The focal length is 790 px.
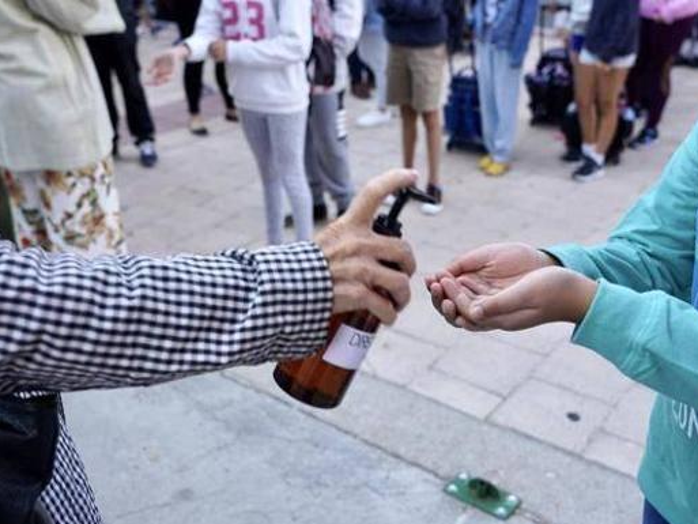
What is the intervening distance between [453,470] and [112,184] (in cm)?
202

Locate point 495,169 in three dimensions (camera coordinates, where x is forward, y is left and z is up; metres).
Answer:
(5.87, -1.09, 0.69)

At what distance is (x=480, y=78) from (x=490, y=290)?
188 inches

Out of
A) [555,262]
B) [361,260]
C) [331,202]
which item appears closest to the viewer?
[361,260]

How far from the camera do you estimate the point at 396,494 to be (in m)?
2.61

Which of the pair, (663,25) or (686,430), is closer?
(686,430)

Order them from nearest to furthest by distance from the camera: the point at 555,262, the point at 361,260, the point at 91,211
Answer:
the point at 361,260 < the point at 555,262 < the point at 91,211

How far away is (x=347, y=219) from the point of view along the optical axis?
1139 mm

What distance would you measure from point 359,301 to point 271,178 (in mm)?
3137

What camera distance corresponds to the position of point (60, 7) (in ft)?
9.86

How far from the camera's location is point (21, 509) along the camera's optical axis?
1.18 metres

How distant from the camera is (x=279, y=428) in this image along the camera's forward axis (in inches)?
117

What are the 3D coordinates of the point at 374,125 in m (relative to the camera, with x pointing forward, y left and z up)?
(7.33, -0.24, 1.26)

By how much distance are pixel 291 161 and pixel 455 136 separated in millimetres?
2766

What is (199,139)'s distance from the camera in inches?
272

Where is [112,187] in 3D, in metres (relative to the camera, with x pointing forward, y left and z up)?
(3.63, 1.09, 0.35)

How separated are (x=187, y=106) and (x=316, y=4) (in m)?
4.13

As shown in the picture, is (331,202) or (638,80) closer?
(331,202)

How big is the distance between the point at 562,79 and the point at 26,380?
20.8 ft

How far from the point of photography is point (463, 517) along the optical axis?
99.0 inches

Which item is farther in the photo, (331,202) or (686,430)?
(331,202)

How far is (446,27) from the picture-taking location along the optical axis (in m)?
5.15

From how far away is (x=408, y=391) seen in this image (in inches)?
126
